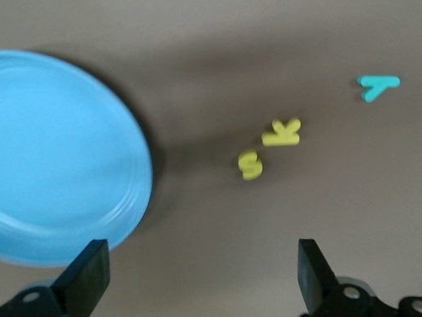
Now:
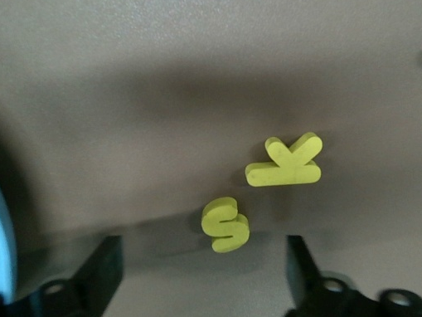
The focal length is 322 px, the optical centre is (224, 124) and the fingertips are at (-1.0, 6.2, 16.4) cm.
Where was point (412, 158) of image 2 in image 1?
[346, 134]
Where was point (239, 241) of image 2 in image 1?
[256, 174]
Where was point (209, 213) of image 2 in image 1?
[242, 158]
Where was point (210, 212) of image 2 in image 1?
[243, 157]
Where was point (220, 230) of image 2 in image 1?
[248, 167]
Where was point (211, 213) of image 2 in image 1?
[243, 158]
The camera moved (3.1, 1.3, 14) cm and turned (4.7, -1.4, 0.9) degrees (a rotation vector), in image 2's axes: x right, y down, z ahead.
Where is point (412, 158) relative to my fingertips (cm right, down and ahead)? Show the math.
In image 1: (346, 134)
Lens distortion: small
Corrected for the turn = (346, 134) rotated by (-4.7, 1.4, -0.9) degrees = (356, 159)
Parallax in x = 356 − 412 = -56 px
Pixels from centre = 356 − 224 = 132 px
Depth = (focal length × move right − pixels from centre × move ahead) / parallax = (322 × 3.1 − 132 × 14) / (-56) = (998.2 − 1848) / (-56) = -849.8 / (-56) = 15.2 cm
Right of the camera = (x − centre x) × depth / focal length = (412 − 224) × 15.2 / 322 = 8.9 cm
Down from the camera = (y − centre y) × depth / focal length = (158 − 124) × 15.2 / 322 = 1.6 cm
Offset = (right, down, depth) − fingertips = (8.9, 1.6, 15.2) − (-1.0, 6.2, 16.4) = (9.9, -4.6, -1.2) cm
If I closed now, would that point be between the fingertips? no
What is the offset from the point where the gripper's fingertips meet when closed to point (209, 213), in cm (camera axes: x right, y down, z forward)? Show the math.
In image 1: (242, 158)
Lens distortion: small
Corrected for the turn = (242, 158) rotated by (-4.7, 1.4, -0.9) degrees = (251, 185)
Parallax in x = 251 − 209 = 42 px
Pixels from centre = 251 − 224 = 27 px
Depth = (focal length × move right − pixels from centre × move ahead) / parallax = (322 × 3.1 − 27 × 14) / 42 = (998.2 − 378) / 42 = 620.2 / 42 = 14.8 cm
Right of the camera = (x − centre x) × depth / focal length = (209 − 224) × 14.8 / 322 = -0.7 cm
Down from the camera = (y − centre y) × depth / focal length = (213 − 124) × 14.8 / 322 = 4.1 cm
Offset = (right, down, depth) − fingertips = (-0.7, 4.1, 14.8) − (-1.0, 6.2, 16.4) = (0.3, -2.1, -1.6) cm
If I closed now, would that point be between the fingertips? no
